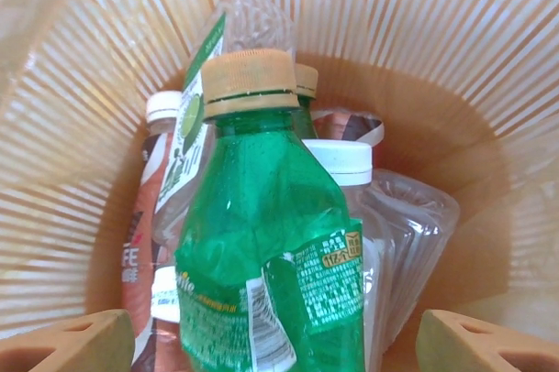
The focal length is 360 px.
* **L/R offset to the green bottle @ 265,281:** 0.1 inches to the left
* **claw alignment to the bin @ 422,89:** 3.6 inches to the right / 1.2 inches up
